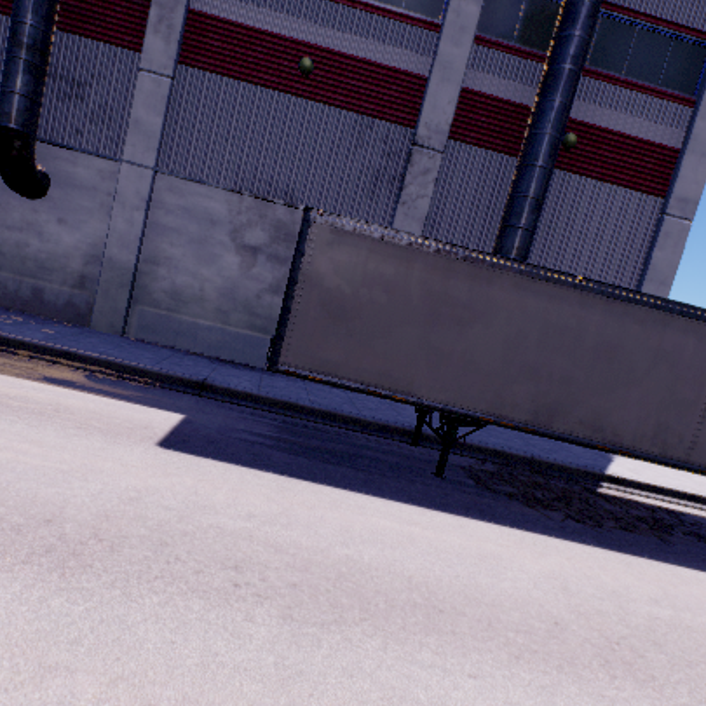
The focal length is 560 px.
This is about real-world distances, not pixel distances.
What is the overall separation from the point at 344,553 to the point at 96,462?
10.5 ft

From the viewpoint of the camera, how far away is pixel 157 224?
16.2 m

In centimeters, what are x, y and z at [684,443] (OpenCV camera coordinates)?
(592, 167, 1050)

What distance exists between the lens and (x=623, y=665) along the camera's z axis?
511 centimetres

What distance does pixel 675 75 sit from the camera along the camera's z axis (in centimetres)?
1800

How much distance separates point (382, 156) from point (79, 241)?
9255 mm

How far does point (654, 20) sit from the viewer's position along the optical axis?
17.6m

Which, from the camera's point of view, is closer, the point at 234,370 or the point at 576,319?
the point at 576,319

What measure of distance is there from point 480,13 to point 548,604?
16.4 m

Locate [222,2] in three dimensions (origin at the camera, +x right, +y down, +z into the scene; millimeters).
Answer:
(-3716, -9745, 15913)

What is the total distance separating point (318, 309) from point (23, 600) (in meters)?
6.70

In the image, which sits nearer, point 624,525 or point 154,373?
point 624,525

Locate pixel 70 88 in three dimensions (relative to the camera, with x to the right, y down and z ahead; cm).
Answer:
(-800, -743, 1555)

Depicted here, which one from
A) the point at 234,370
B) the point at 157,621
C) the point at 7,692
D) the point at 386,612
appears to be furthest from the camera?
the point at 234,370

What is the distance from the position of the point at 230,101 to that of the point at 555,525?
14.0 metres

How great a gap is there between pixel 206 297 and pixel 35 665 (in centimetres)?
1418

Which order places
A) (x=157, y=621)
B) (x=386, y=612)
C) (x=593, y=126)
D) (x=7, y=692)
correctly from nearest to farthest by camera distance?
(x=7, y=692) → (x=157, y=621) → (x=386, y=612) → (x=593, y=126)

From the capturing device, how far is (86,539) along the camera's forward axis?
4672 millimetres

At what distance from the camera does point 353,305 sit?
968cm

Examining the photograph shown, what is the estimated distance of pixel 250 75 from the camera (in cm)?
1619

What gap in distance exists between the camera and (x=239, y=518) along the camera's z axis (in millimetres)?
6019

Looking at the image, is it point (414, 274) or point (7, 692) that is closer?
point (7, 692)

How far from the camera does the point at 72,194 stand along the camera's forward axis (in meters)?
15.8
